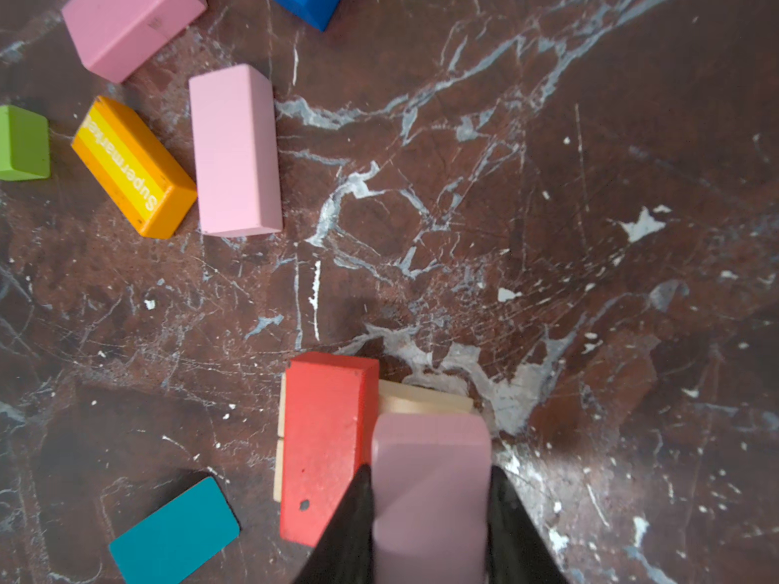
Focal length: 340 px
1. From this photo, how wide is the orange block near 138,171?
31 millimeters
2. which one closer to camera, the orange block near 138,171 or the red block near 330,382?
the red block
